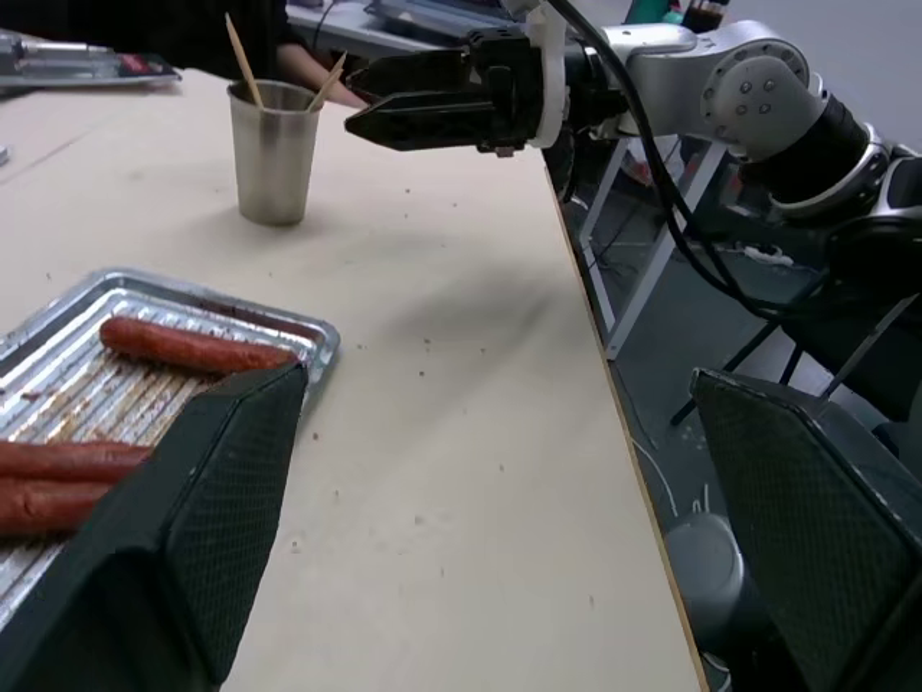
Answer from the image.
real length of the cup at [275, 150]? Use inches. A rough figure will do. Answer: I make the cup at [275, 150] about 4 inches.
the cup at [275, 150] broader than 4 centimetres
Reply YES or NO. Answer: YES
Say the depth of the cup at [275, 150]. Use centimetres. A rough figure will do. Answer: That's 39 centimetres.
